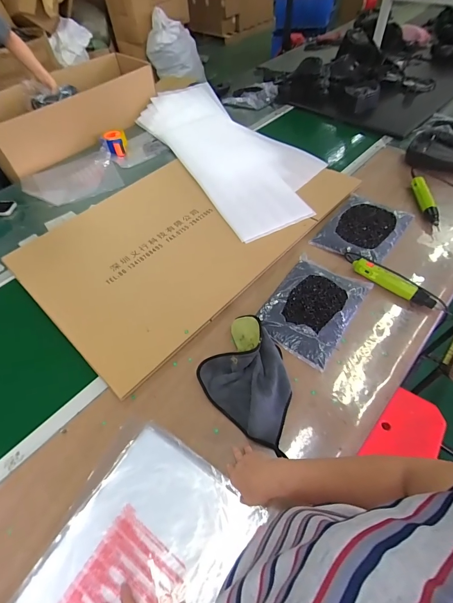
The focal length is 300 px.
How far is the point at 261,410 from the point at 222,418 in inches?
3.65

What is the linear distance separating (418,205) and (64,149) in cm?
142.0

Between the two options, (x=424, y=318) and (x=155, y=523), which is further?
(x=424, y=318)

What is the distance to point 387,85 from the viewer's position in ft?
4.55

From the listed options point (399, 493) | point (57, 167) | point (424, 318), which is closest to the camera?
point (399, 493)

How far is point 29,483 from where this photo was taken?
1.967ft

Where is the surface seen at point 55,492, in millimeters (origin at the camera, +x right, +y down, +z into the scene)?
(-338, 377, 598)

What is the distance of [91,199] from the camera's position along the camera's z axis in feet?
3.80

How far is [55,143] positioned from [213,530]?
1504 millimetres

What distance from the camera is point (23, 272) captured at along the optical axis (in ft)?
3.09

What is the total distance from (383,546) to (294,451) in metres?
0.44

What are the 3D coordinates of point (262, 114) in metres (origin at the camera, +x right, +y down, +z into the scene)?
(0.172, -0.890, 1.444)

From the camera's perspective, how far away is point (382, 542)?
214 mm

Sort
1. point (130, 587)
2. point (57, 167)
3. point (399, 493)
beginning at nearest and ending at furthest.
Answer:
point (399, 493) → point (130, 587) → point (57, 167)

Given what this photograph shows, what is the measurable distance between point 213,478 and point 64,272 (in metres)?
0.72

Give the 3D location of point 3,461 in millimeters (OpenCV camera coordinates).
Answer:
(-475, 340, 645)

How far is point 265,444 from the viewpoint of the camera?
630mm

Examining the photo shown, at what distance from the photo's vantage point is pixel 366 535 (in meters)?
0.23

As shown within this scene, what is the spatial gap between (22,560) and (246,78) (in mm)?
2161

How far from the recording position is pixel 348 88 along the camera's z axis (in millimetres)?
1317

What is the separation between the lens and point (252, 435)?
0.64 meters

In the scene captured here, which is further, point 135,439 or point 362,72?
point 362,72

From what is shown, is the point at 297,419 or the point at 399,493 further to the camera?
the point at 297,419
